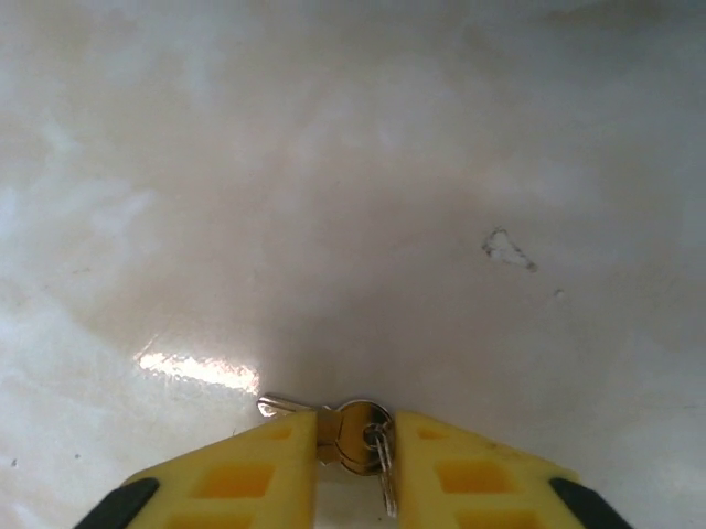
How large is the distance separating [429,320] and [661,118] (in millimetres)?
59

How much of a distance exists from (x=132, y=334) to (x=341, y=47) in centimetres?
7.6

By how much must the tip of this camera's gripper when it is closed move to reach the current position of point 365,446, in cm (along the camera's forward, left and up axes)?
(0.1, -0.2, -0.4)

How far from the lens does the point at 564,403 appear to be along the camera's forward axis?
3.55 inches

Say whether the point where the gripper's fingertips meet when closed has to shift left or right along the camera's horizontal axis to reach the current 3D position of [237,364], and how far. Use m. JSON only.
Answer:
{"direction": "left", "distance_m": 0.026}

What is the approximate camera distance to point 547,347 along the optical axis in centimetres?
8.9

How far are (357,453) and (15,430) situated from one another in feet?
0.267

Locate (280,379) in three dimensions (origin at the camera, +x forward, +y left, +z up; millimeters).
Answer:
(95, 16, -24)

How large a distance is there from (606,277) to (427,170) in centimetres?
4.2

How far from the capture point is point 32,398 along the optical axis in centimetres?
10.1

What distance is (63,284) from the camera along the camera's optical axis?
0.096m

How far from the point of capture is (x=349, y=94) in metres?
0.086

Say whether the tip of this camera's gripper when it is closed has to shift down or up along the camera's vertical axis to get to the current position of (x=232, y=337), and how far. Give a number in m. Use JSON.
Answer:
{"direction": "up", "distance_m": 0.020}

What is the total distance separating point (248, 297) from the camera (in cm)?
9.3

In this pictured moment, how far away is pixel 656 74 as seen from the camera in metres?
0.080

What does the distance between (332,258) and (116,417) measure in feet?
0.206

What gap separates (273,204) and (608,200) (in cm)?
6.7

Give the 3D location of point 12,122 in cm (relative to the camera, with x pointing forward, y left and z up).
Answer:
(9.2, 7.3, 3.2)

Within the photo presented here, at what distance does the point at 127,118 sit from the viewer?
0.296 feet

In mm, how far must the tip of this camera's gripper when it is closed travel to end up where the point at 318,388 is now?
13

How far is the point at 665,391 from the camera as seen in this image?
88mm

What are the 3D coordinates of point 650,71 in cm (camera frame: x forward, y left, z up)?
(8.0, -5.6, 3.7)
